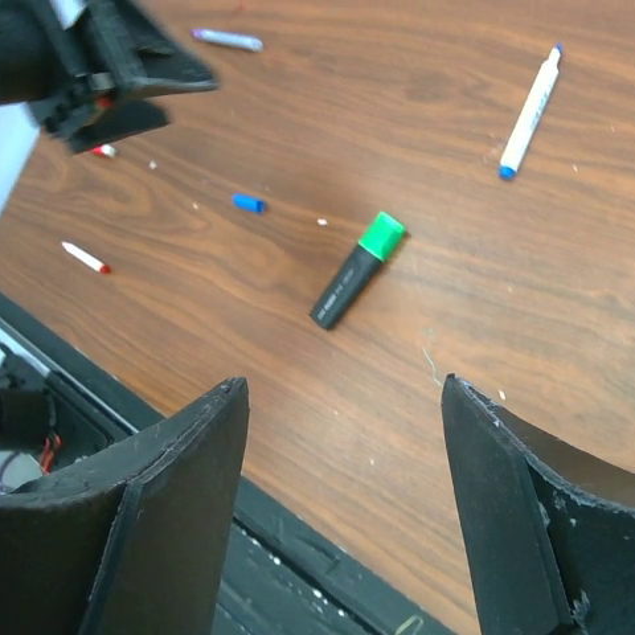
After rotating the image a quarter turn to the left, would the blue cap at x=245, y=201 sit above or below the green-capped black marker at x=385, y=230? below
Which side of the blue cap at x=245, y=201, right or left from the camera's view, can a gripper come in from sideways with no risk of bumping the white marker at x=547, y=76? left
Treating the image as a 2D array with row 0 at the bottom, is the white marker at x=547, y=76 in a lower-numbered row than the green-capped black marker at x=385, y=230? no
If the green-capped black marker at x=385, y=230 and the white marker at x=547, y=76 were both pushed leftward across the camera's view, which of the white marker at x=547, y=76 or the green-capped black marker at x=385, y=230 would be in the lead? the green-capped black marker
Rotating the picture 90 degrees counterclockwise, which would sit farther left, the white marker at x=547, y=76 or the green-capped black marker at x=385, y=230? the white marker
